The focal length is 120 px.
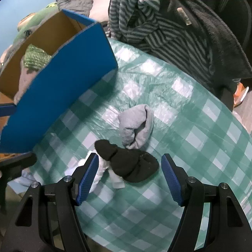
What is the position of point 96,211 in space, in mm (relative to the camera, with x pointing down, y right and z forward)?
(168, -59, 186)

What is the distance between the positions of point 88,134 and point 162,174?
147 mm

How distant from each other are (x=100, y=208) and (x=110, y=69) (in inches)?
10.75

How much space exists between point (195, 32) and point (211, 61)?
0.324 ft

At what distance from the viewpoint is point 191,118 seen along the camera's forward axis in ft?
0.605

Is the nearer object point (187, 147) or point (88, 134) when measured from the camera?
point (187, 147)

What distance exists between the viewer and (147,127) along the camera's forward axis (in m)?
0.157

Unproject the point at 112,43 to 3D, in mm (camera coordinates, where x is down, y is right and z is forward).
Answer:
(-198, -33, 236)

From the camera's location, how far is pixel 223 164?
16.0 cm

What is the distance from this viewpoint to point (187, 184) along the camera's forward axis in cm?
6.9

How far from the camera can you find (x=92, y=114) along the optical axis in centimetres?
21.6

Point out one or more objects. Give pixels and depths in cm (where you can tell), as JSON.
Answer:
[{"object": "worktop", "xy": [202, 155], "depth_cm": 17.2}, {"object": "grey sock", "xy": [136, 126], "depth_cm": 14.9}, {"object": "black sock", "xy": [132, 165], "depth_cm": 15.1}, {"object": "white cloth", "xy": [100, 166]}]

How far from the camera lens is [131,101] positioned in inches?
8.13

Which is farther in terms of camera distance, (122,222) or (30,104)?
(122,222)

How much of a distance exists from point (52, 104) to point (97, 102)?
8.5 centimetres

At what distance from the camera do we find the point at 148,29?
319 mm

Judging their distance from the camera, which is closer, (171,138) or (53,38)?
(171,138)

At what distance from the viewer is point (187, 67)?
34.7 cm
